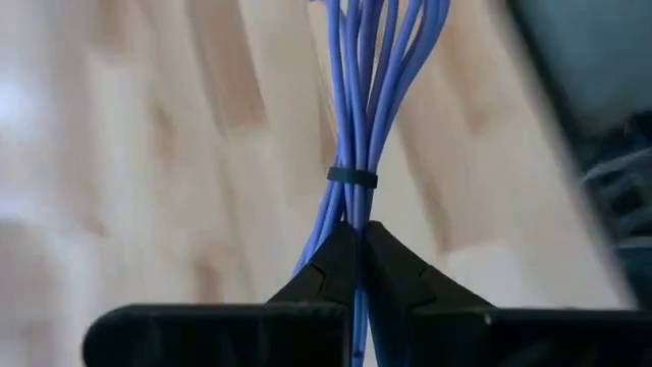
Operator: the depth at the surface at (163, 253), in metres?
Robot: It's about 0.207 m away.
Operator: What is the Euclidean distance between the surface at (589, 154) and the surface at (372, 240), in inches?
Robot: Looks like 6.6 in.
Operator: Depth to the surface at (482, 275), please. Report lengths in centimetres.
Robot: Somewhere near 18.1 cm.
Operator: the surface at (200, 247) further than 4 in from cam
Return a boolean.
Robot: true
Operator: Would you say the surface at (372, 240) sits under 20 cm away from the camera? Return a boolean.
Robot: true
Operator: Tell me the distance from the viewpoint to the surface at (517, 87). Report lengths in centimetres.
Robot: The depth is 19.5 cm.
